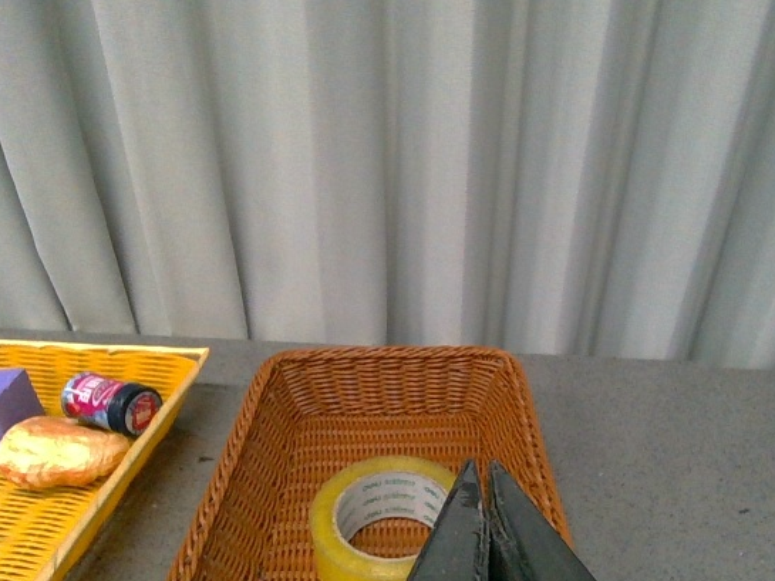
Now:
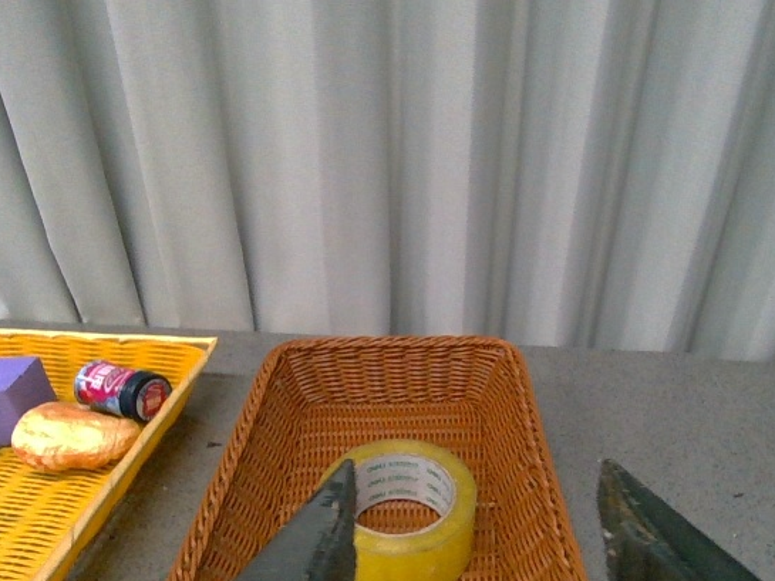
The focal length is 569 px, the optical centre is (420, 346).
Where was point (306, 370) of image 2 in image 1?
[300, 381]
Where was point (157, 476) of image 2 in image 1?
[146, 493]
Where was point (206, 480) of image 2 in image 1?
[197, 498]
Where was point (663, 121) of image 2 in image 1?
[665, 125]
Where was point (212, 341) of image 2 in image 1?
[204, 352]
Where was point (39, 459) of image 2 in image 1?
[23, 477]
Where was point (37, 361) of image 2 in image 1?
[23, 373]
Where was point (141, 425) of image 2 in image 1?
[130, 440]
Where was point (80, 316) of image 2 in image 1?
[70, 323]
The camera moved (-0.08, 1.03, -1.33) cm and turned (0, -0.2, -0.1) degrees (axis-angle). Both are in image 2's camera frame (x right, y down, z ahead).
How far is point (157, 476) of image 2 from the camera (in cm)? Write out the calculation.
Same point in image 1: (146, 493)
Lens distortion: small
Without the rotation = (146, 493) rotated by (0, 0.2, 0.1) degrees = (148, 492)
Disparity in y = 492 - 476 = 16 px
Pixels from centre = 492 - 346 = 146 px
Depth = (focal length × move down - pixels from centre × move ahead) / disparity = (569 × 1.03 - 146 × (-1.33)) / 16 = (586.07 - (-194.18)) / 16 = 780.25 / 16 = 48.8 cm
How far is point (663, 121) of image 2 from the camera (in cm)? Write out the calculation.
Same point in image 1: (665, 125)
Lens distortion: small
Without the rotation = (665, 125) rotated by (0, 0.2, 0.1) degrees = (668, 125)
Disparity in x = 668 - 663 = 5 px, too small to triangulate
Depth ≈ 58.3 cm
